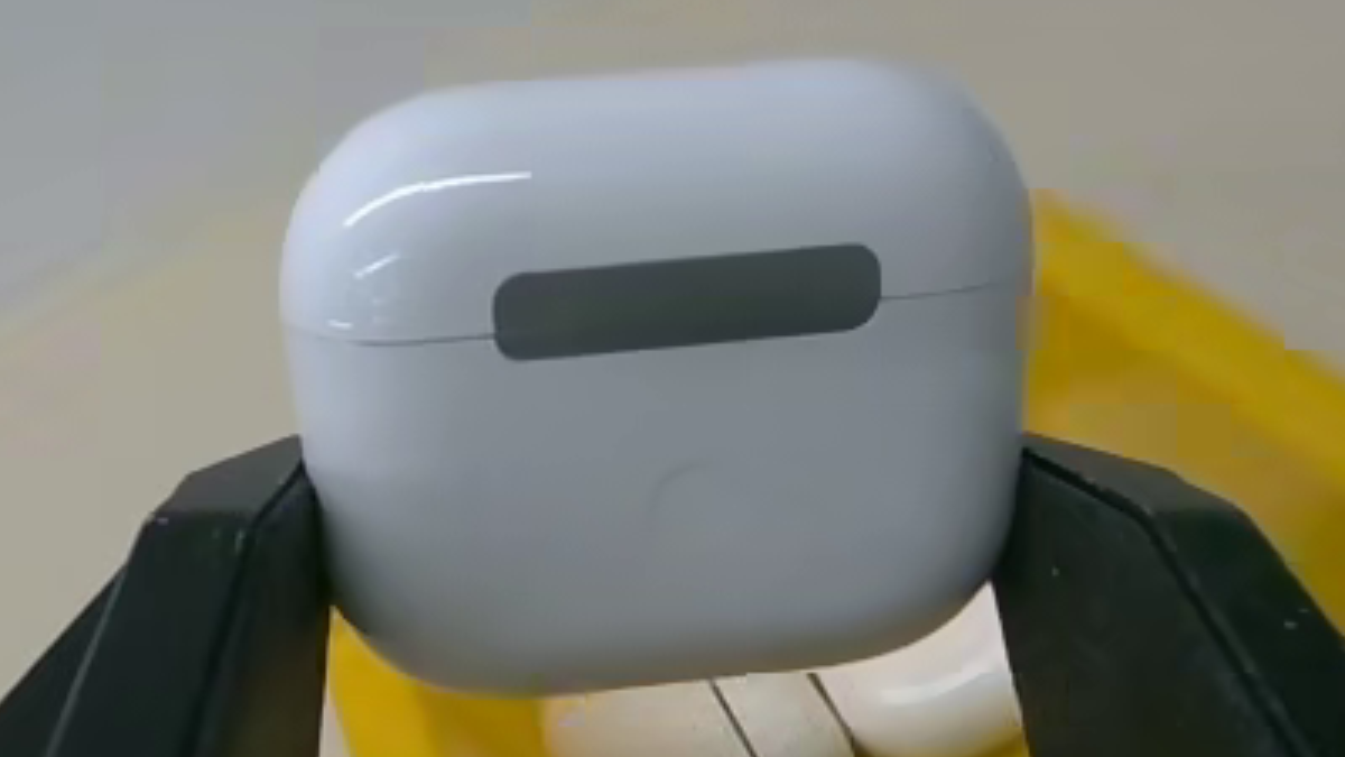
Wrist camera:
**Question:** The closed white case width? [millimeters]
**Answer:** 47 mm

